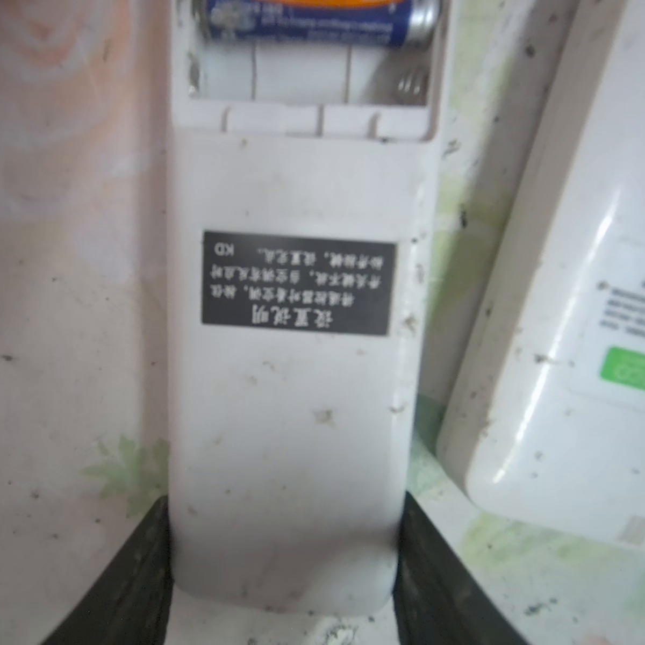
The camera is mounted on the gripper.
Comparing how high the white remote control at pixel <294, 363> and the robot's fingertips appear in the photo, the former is higher.
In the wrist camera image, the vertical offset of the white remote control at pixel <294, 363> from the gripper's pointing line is 4.6 cm up.
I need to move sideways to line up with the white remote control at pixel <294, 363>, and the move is 0.3 cm to the right.
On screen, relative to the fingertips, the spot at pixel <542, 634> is lower.
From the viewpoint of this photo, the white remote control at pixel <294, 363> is 7.3 cm away.
